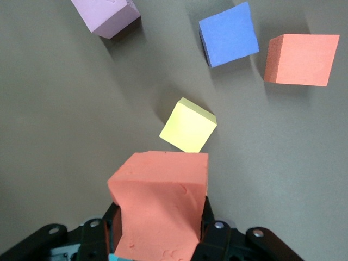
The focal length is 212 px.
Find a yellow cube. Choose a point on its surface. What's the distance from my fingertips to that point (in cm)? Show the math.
Where the fingertips would meet: at (162, 212), depth ≈ 16.4 cm
Yellow cube: at (187, 126), depth ≈ 30.1 cm
Forward = object depth − fingertip depth = 30.1 − 16.4 = 13.7 cm
Right of the fingertips ≈ 2.8 cm
Down from the fingertips ≈ -7.1 cm
Straight-line distance = √(forward² + right² + down²) = √(13.7² + 2.8² + (-7.1)²) = 15.7 cm
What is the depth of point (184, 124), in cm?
30.2
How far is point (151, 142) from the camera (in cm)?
38.1
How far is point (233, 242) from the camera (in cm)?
10.6
